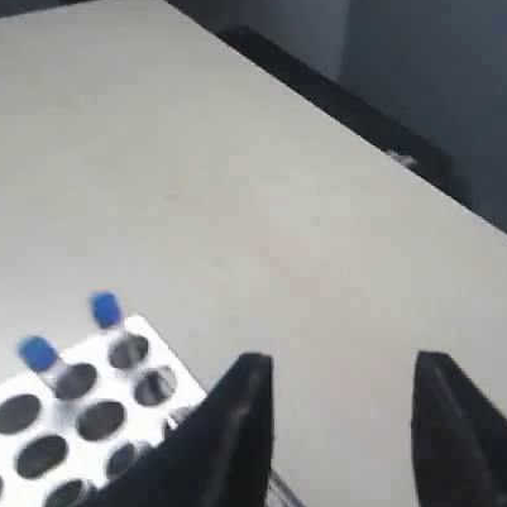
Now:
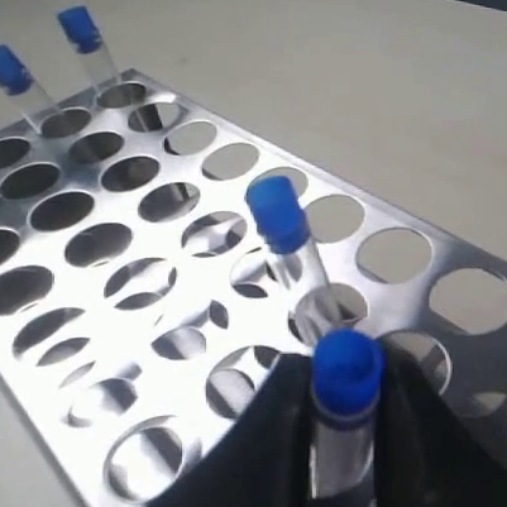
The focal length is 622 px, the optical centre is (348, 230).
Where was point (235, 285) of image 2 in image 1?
out of view
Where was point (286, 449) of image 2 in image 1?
on the gripper
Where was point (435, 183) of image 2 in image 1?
[377, 411]
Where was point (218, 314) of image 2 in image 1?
out of view
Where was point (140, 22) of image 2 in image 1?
[123, 128]
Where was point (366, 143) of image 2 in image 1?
[322, 347]
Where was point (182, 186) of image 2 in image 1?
hidden
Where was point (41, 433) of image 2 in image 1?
out of view
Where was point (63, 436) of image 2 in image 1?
out of view
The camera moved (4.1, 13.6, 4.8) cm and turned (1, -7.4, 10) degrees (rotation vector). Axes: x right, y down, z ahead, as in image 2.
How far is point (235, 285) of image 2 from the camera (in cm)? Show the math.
In image 1: out of view, so can't triangulate
Estimated depth: about 17.7 cm
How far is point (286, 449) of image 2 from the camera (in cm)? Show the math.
In image 1: it moves with the camera, so can't triangulate
Estimated depth: about 8.2 cm
